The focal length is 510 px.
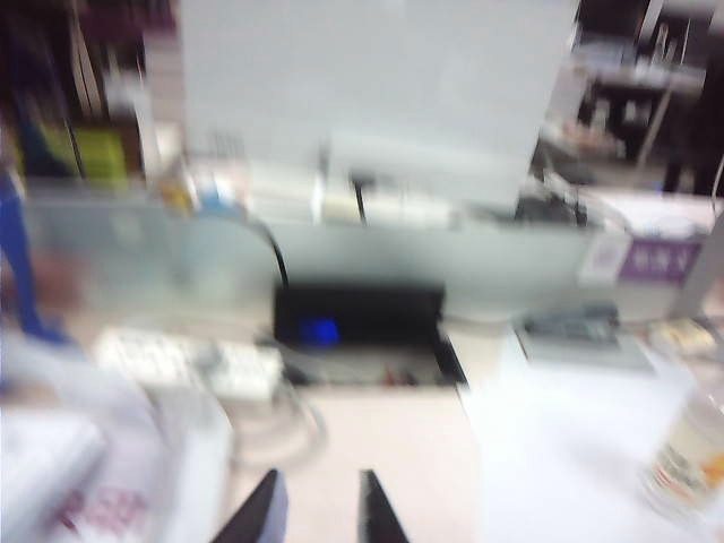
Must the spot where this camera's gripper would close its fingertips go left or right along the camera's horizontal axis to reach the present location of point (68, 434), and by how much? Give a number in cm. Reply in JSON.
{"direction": "left", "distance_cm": 24.3}

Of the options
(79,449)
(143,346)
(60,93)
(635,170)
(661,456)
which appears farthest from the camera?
(635,170)

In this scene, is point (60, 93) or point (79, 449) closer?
point (79, 449)

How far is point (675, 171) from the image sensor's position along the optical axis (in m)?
2.195

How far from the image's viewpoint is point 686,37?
15.252 ft

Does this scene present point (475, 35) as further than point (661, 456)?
Yes

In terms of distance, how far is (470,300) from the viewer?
2.472 ft

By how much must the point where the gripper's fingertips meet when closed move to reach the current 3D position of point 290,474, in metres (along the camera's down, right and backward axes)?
(0.158, -0.070, -0.405)

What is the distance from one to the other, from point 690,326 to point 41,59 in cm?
96.9

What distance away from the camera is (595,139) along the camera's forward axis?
4077 mm

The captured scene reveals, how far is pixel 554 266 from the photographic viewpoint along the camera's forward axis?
2.410 feet

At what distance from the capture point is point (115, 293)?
0.668 meters

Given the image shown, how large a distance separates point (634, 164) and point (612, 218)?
11.336ft

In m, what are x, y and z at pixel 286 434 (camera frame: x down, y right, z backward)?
(0.170, -0.089, -0.540)

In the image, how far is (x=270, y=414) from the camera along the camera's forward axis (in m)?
0.560

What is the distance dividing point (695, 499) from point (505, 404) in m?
0.207

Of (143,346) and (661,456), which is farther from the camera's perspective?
(143,346)

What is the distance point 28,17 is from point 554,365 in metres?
0.800

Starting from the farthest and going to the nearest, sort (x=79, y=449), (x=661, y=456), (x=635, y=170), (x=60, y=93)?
(x=635, y=170)
(x=60, y=93)
(x=661, y=456)
(x=79, y=449)

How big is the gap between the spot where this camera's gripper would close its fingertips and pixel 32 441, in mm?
419

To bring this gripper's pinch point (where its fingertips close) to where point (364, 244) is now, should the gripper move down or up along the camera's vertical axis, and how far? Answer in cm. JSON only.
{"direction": "up", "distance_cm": 7.5}

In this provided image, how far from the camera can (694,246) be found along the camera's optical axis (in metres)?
0.739

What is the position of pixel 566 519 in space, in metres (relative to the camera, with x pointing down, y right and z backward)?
(0.239, 0.188, -0.499)

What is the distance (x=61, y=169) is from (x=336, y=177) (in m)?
0.383

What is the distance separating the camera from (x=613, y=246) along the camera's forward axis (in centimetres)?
72.3

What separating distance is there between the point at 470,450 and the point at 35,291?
1.834 ft

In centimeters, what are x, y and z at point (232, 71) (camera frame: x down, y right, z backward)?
(-29.6, -20.5, -75.9)
